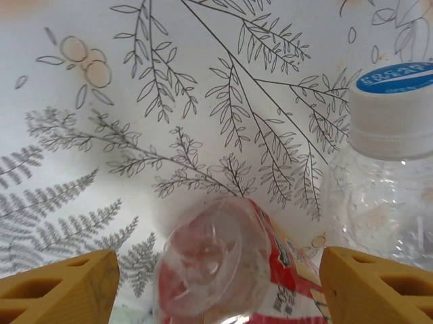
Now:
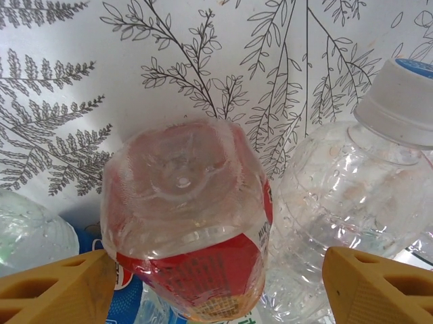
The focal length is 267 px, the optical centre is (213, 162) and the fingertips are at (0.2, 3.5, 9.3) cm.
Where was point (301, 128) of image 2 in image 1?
[320, 162]
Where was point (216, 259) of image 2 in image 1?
out of view
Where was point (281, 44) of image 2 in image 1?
[250, 114]
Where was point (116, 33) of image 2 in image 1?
[123, 175]
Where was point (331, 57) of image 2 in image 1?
[306, 96]
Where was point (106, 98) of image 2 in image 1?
[140, 217]
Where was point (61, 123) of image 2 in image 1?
[120, 246]
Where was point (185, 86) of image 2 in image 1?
[191, 182]
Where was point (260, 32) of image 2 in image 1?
[226, 117]
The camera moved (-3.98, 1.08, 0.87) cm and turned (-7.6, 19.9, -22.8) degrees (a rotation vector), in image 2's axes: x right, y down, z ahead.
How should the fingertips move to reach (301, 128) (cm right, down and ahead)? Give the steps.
Same point in image 1: (320, 162)
Lens distortion: small
Corrected for the turn = (320, 162) rotated by (7.6, -19.9, 22.8) degrees = (223, 149)
Disparity in x = 223 − 301 = -78 px
Pixels from centre = 223 − 213 = 10 px
Depth = (focal length × move right − pixels from centre × move ahead) ÷ disparity = (267 × (-3.98) − 10 × 0.87) ÷ (-78) = (-1062.66 − 8.7) ÷ (-78) = -1071.36 ÷ (-78) = 13.7 cm
Right of the camera = (x − centre x) × depth ÷ focal length = (301 − 213) × 13.7 ÷ 267 = 4.5 cm
Down from the camera = (y − centre y) × depth ÷ focal length = (128 − 162) × 13.7 ÷ 267 = -1.7 cm
Offset = (right, down, depth) − fingertips = (4.5, -1.7, 13.7) − (0.2, 3.5, 9.3) = (4.3, -5.2, 4.4) cm
Between the fingers? no
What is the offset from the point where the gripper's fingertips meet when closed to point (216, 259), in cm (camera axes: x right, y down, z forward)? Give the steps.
Same point in image 1: out of view, so can't triangulate
Depth ≈ 8.1 cm
Right of the camera = (x − centre x) × depth ÷ focal length = (216 − 213) × 8.1 ÷ 267 = 0.1 cm
Down from the camera = (y − centre y) × depth ÷ focal length = (259 − 162) × 8.1 ÷ 267 = 2.9 cm
Offset = (right, down, depth) − fingertips = (0.1, 2.9, 8.1) − (0.2, 3.5, 9.3) = (-0.1, -0.6, -1.2) cm
Between the fingers? yes
